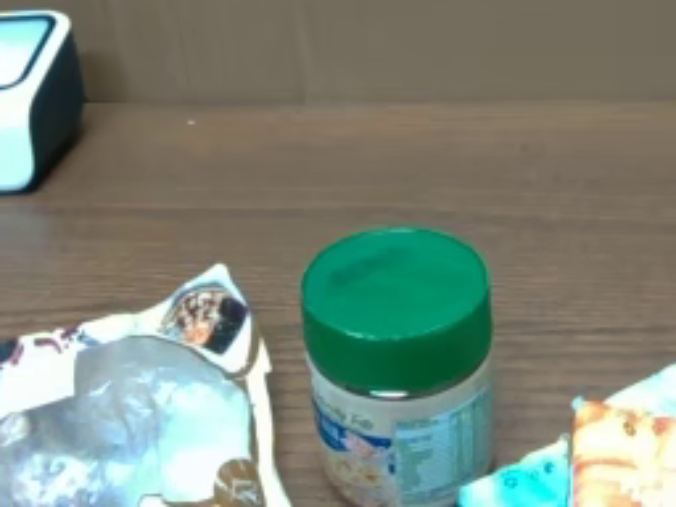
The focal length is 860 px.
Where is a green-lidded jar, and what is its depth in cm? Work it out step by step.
Pixel: (394, 291)
Endpoints: (311, 374), (488, 370)
Apparent span = √((488 − 311)² + (374 − 370)²) = 177 px
Actual span ≈ 6.0 cm
Distance from the camera = focal length × actual span ÷ apparent span = 860 × 6.0 ÷ 177 = 29.2 cm
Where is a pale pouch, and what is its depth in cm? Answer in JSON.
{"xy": [101, 497], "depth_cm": 29.0}
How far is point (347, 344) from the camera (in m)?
0.28
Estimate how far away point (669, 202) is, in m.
0.48
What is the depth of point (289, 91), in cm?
66.3
